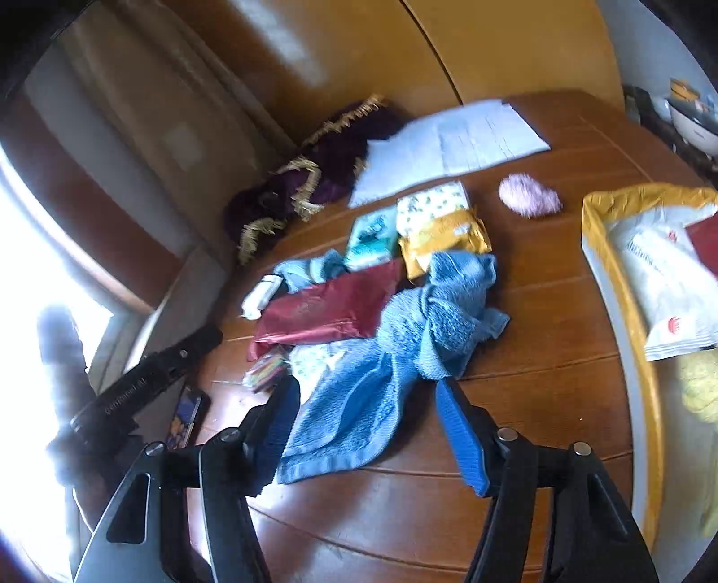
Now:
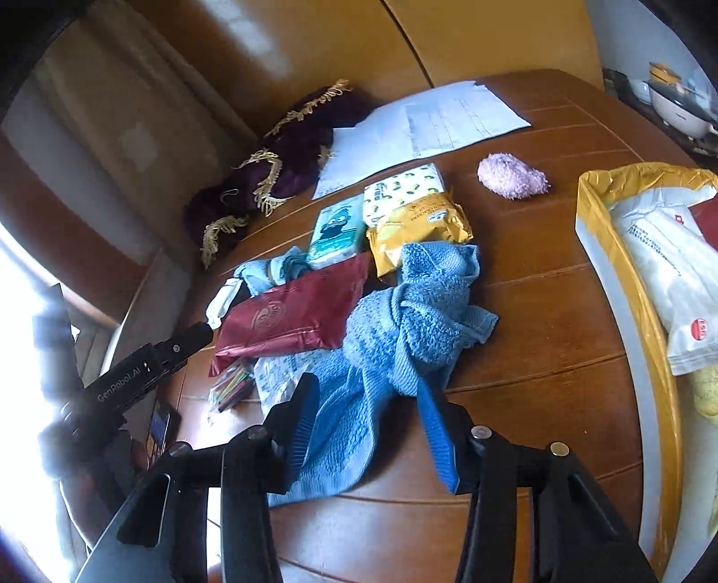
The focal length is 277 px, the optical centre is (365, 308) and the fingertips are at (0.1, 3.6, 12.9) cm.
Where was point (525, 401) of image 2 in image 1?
[530, 390]
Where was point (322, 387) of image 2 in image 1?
[355, 370]
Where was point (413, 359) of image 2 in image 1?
[436, 345]
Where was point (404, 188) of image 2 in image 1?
[434, 203]
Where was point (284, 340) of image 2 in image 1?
[322, 330]
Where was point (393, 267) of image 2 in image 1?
[422, 272]
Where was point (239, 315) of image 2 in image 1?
[279, 307]
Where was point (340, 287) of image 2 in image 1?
[375, 286]
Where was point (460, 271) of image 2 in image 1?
[479, 277]
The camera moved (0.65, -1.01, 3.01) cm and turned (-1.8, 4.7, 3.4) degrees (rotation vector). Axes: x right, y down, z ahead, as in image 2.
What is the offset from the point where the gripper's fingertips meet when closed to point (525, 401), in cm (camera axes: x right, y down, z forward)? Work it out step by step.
Same point in image 1: (530, 390)
Lens distortion: too large to triangulate
Depth by eye ≈ 12.4 cm
Right of the camera ≈ 8.5 cm
Down from the camera ≈ 5.0 cm
From the fingertips = (right, down, depth) - fingertips = (8.5, 5.0, 12.4) - (0.1, 3.6, 12.9) = (8.4, 1.4, -0.5) cm
If I closed now, would that point be between the fingertips? no
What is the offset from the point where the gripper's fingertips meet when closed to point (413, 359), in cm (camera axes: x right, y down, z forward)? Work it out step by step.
Same point in image 1: (436, 345)
Lens distortion: small
Corrected for the turn = (436, 345) rotated by (1.8, -4.7, -3.4) degrees = (414, 332)
Parallax in y = 332 - 359 = -27 px
Pixels from centre = 332 - 308 = 24 px
Depth = (focal length × move down - pixels from centre × move ahead) / parallax = (277 × (-1.01) - 24 × 3.01) / (-27) = (-279.77 - 72.24) / (-27) = -352.01 / (-27) = 13.0 cm
Right of the camera = (x - centre x) × depth / focal length = (413 - 365) × 13.0 / 277 = 2.3 cm
Down from the camera = (y - centre y) × depth / focal length = (359 - 308) × 13.0 / 277 = 2.4 cm
From the fingertips = (right, down, depth) - fingertips = (2.3, 2.4, 13.0) - (0.1, 3.6, 12.9) = (2.2, -1.2, 0.1) cm
If I closed now, would that point be between the fingertips? maybe
